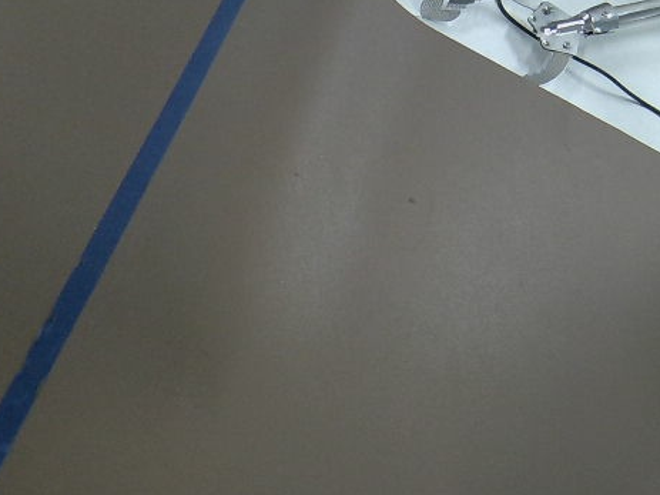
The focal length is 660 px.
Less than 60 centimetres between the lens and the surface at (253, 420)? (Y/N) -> Y
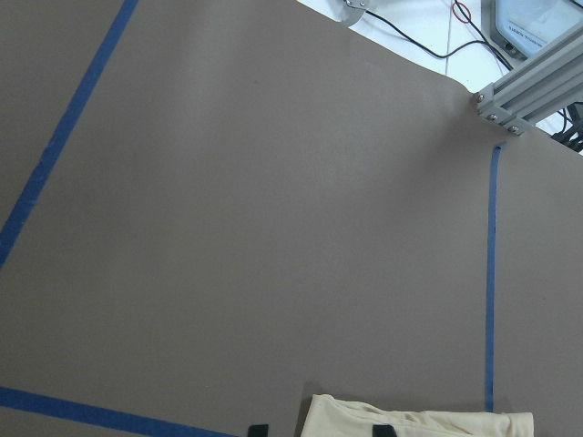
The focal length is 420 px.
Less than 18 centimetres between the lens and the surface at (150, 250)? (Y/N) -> N
